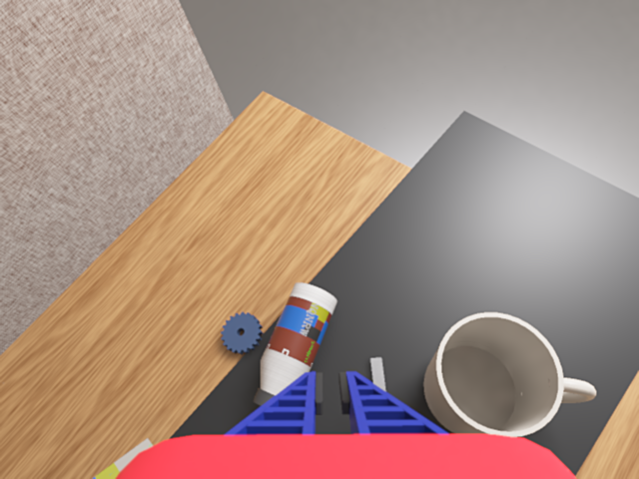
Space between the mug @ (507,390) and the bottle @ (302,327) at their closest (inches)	4
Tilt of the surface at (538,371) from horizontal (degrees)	90
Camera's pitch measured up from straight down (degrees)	27
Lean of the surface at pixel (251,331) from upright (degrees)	90
